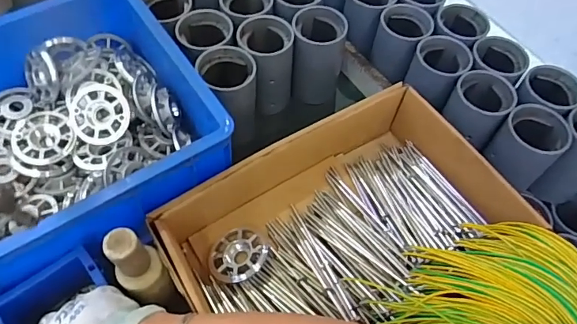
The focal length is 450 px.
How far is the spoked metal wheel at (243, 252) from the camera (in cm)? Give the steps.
Edge pixels: (209, 255), (268, 255)
Physical size ≈ 7.0 cm
Size in the image = 268 - 209 = 59 px
Depth = focal length × physical size / size in the image = 450 × 7.0 / 59 = 53.4 cm
